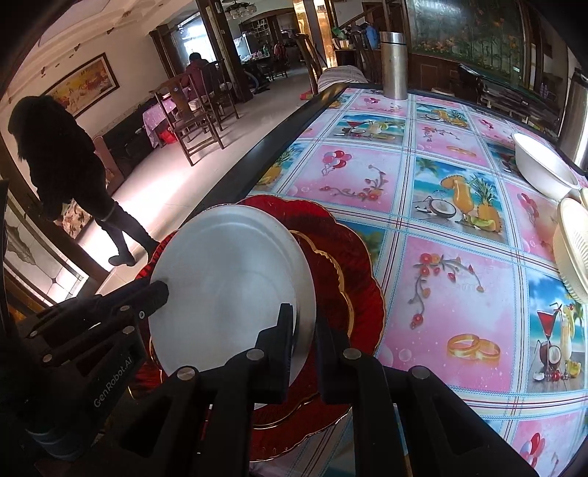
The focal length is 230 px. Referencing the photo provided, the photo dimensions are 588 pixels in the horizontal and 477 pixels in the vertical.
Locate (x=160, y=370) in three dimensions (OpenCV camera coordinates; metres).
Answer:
(-0.108, 0.091, 0.132)

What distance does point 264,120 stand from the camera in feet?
8.173

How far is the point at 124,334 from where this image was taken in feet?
0.263

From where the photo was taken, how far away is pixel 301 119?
1.351ft

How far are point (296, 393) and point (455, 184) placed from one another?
0.934 feet

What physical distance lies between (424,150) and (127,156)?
406.8 cm

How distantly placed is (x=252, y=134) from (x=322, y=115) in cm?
223.9

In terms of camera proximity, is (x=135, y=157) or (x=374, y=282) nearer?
(x=374, y=282)

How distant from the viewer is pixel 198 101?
6.639ft

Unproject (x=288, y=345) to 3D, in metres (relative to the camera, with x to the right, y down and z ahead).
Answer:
(-0.005, 0.038, 0.086)

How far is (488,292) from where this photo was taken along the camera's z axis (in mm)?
146

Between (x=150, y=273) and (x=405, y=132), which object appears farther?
(x=405, y=132)

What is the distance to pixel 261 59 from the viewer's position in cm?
383.6

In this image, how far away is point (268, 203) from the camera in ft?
0.639

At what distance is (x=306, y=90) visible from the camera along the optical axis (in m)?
3.186

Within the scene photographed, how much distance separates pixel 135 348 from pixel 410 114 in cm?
53.9

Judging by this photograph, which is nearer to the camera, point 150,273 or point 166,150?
point 150,273
